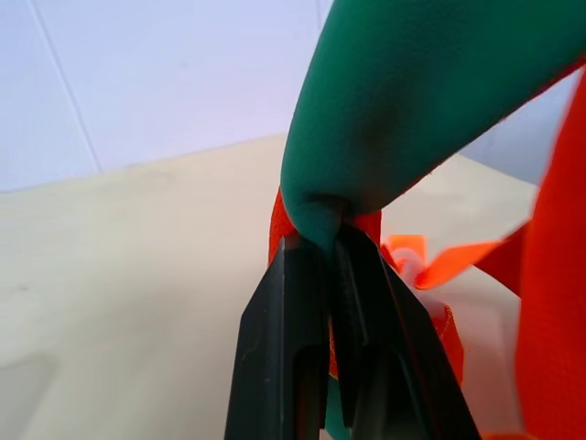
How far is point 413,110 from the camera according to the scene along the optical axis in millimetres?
62

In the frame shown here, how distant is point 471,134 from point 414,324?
0.036 metres

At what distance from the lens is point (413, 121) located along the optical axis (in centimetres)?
6.3

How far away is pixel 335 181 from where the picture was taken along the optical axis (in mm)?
73

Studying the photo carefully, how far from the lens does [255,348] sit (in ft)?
0.203

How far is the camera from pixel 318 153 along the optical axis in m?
0.069

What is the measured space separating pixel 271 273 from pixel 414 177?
0.116ft

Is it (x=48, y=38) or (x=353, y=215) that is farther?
(x=48, y=38)

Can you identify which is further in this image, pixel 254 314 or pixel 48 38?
pixel 48 38

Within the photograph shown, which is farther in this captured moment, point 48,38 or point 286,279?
point 48,38

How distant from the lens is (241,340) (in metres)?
0.065

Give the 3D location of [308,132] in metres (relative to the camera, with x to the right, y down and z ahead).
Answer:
(0.004, -0.016, 0.067)

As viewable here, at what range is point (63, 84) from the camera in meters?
0.484

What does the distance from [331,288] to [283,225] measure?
18 millimetres

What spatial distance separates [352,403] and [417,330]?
0.058ft

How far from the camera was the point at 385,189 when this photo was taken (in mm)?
77

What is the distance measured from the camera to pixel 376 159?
70mm

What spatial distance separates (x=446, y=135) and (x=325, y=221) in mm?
27

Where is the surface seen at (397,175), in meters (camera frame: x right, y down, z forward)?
(0.022, -0.009, 0.074)

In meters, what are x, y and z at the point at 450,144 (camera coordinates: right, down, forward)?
(0.030, -0.014, 0.067)
